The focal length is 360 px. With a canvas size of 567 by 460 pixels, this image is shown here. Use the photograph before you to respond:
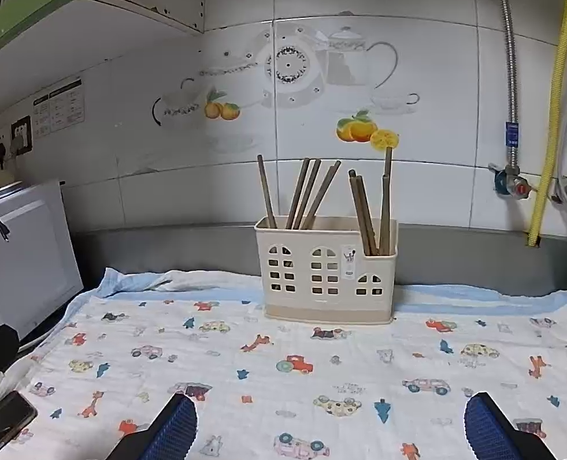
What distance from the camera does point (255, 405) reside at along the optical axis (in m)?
0.354

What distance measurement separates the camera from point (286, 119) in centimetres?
57.8

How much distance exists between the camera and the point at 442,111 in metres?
0.518

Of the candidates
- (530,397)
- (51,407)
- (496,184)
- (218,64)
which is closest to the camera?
(530,397)

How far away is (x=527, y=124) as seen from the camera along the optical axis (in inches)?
18.95

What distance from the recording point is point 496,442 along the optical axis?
2.96 inches

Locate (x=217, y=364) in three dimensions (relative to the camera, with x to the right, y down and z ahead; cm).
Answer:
(-8.9, 16.9, 42.9)

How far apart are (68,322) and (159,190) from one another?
30.2 cm

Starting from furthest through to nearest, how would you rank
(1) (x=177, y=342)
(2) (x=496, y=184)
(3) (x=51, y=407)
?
(2) (x=496, y=184) > (1) (x=177, y=342) > (3) (x=51, y=407)

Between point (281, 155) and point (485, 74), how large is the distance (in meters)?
0.373

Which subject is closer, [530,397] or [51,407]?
[530,397]

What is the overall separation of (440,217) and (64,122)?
793 mm

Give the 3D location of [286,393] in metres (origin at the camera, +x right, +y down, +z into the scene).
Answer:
(0.000, 0.182, 0.369)

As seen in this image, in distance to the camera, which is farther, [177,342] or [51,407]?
[177,342]

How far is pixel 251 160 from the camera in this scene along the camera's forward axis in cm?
61.1

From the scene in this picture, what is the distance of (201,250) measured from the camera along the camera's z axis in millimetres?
647

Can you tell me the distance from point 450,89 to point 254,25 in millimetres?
339

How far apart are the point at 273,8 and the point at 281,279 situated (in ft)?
1.490

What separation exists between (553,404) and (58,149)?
997 mm

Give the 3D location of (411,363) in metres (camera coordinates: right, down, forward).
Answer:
(0.159, 0.163, 0.397)

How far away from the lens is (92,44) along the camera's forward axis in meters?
0.472

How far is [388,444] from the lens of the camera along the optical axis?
0.283m
